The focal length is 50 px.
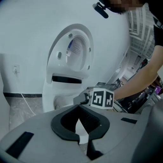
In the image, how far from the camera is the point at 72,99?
0.52 metres

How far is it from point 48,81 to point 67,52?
0.896 ft

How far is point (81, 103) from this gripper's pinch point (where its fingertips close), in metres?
0.15

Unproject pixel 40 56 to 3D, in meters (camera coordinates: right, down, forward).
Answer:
(-0.368, -0.234, 0.319)

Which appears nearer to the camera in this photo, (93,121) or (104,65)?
(93,121)

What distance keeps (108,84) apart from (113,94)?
2820 millimetres

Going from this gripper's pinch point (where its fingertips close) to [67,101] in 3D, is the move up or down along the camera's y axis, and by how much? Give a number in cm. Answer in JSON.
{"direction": "down", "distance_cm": 17.6}

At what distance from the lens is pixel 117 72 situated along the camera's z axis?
2.20 metres

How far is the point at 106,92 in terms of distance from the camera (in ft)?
0.49

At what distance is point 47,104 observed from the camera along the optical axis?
24.0cm

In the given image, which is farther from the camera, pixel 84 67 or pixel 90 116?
pixel 84 67

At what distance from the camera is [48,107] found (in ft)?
0.77

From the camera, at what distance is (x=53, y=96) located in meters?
0.31

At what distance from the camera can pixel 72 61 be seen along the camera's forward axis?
42.4cm

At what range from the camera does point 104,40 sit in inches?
23.67

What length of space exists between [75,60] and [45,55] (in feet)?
0.97

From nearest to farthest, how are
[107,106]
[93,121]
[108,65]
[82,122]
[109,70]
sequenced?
[93,121] < [82,122] < [107,106] < [108,65] < [109,70]

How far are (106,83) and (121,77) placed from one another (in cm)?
265.3

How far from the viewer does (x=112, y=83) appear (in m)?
3.21

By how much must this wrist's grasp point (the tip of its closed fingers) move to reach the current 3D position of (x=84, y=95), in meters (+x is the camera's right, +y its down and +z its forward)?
(0.017, 0.024, 0.139)

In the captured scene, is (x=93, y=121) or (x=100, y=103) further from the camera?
(x=100, y=103)

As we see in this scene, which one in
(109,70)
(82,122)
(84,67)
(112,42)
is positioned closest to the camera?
(82,122)

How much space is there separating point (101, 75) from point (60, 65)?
1.20 m

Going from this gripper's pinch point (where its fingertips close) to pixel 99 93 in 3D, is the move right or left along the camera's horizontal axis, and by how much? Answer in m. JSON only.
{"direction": "right", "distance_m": 0.067}

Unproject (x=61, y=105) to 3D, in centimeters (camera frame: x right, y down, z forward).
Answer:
(-20.6, 25.5, 44.2)

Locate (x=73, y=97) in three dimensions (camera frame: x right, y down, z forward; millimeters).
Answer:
(-90, 179, 522)

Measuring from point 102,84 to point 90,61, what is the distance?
1.51m
